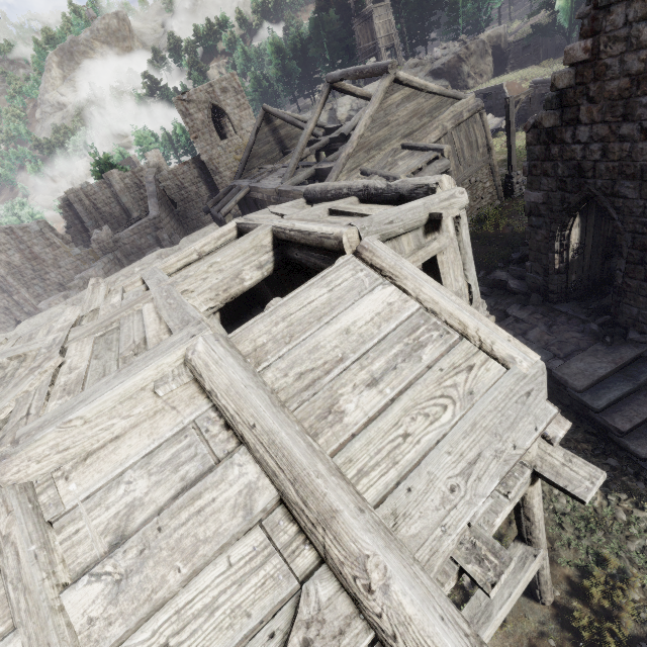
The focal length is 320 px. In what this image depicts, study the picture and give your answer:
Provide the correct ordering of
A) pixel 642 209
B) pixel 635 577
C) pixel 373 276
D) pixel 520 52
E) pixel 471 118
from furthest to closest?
pixel 520 52
pixel 471 118
pixel 642 209
pixel 635 577
pixel 373 276

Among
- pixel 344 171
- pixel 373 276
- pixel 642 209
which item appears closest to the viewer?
pixel 373 276

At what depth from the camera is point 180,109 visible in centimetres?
2805

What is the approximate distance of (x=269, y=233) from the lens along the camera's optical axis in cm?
620

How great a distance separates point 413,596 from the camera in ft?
7.18

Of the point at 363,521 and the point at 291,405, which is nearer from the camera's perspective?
the point at 363,521

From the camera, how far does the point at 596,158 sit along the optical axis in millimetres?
7777

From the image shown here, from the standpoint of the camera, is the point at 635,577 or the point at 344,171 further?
the point at 344,171

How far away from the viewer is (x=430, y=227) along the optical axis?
531cm

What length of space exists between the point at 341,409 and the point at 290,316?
4.16ft

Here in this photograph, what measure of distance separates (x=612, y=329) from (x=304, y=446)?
10.9 metres

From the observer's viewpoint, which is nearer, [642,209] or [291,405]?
[291,405]

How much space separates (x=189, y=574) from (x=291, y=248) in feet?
16.1

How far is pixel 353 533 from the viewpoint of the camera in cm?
241

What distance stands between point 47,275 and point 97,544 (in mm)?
35363

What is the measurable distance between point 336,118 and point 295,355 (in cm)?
4750

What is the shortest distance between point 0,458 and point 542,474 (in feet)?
19.2

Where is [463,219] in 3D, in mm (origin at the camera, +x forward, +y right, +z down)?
(5574, 2413, -1785)

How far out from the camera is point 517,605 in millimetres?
7160

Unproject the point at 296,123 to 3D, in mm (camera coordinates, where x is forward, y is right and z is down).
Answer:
(22781, -1887, -14060)

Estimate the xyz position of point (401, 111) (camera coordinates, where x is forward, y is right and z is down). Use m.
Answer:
(13.31, 3.22, -8.72)

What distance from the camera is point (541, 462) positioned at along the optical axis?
13.7 ft

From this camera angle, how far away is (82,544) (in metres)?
2.75
